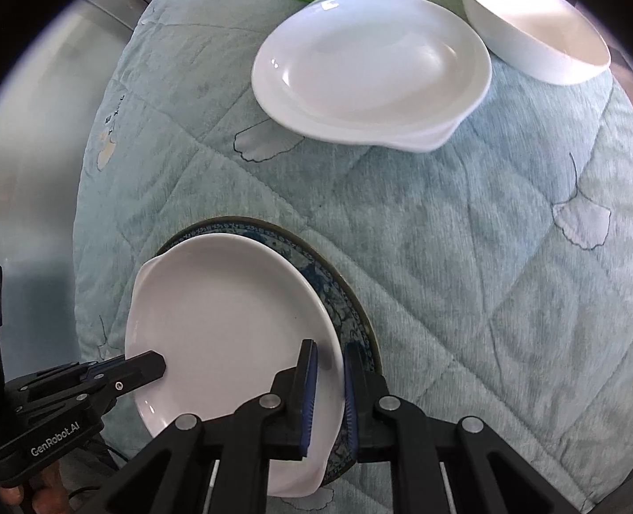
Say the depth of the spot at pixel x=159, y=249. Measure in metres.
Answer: 0.159 metres.
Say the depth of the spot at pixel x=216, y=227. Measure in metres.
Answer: 0.141 metres.
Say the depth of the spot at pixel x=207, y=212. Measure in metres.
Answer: 0.152 metres.
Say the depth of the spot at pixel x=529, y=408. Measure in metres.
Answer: 0.091 metres.
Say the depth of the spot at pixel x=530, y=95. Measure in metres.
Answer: 0.099 metres.
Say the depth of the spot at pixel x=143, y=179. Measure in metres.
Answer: 0.176 metres.
